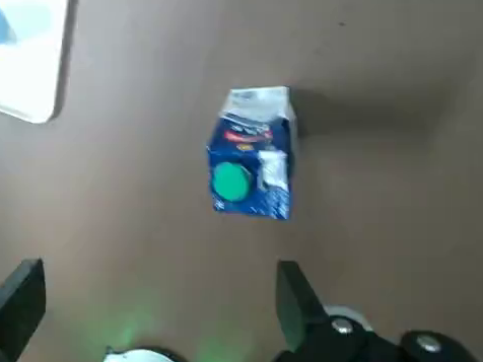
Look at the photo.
Query: How much more must the gripper move forward for its fingers to be level with the blue milk carton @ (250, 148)?
Result: 15.7 cm.
Query: To get my fingers lined up with the blue milk carton, which way and how far do I move sideways?
Result: Right by 5.9 cm.
Query: How far vertically does the blue milk carton sit from the gripper's forward line, in the gripper's own frame?
Result: Up by 2.0 cm.
